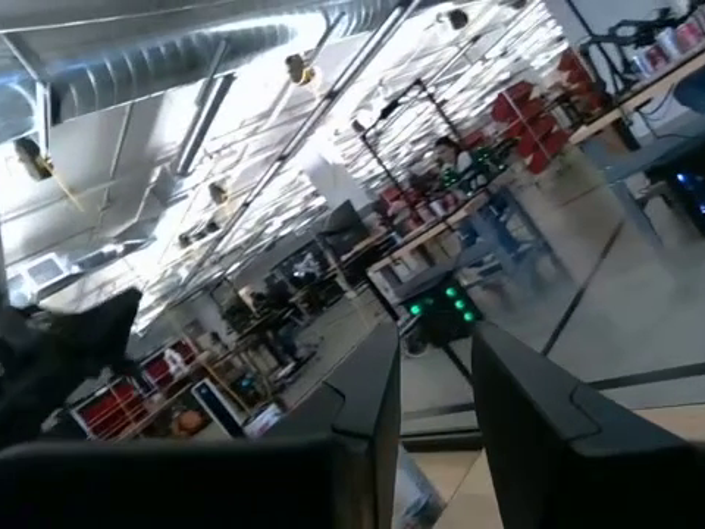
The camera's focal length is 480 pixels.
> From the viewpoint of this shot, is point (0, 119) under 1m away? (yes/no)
no
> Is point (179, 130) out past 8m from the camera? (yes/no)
no
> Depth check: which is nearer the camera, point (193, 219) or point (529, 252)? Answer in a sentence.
Point (529, 252) sits closer.
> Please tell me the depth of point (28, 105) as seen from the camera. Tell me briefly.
2.77m or so.
